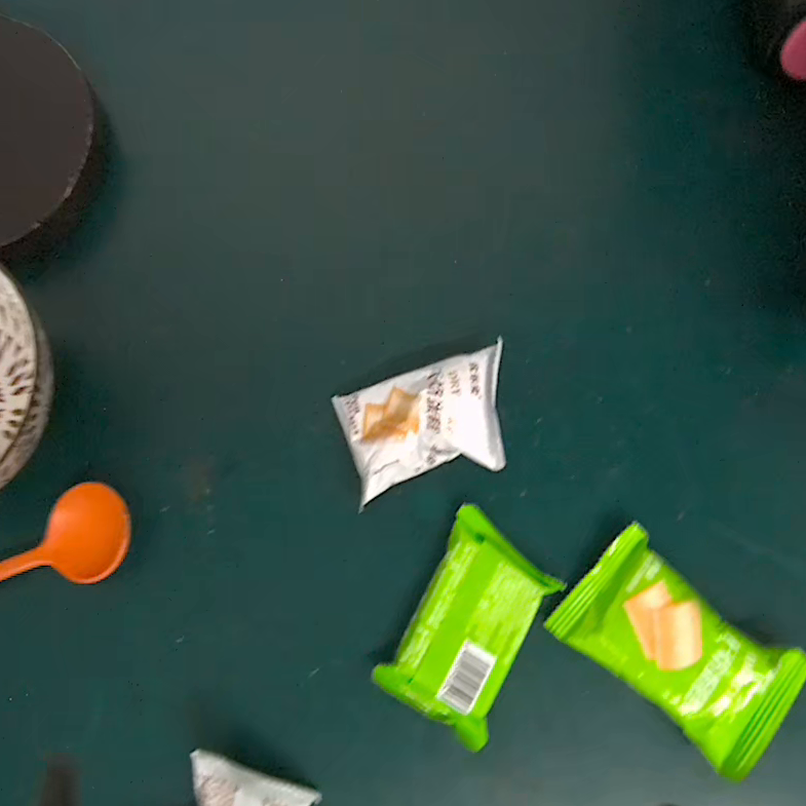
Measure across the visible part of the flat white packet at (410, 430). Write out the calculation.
Physical size ≈ 6.7 cm
Edge pixels: (349, 448), (498, 405)
Size in the image = sqrt((498 - 349)^2 + (448 - 405)^2) = 155 px
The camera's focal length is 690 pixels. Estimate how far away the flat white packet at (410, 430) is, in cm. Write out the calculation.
Depth = focal length * physical size / size in the image = 690 * 6.7 / 155 = 29.8 cm
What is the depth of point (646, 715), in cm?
28.8
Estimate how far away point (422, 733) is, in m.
0.292
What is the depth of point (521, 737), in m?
0.289
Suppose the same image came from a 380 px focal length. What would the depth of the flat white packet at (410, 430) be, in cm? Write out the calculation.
Depth = focal length * physical size / size in the image = 380 * 6.7 / 155 = 16.4 cm
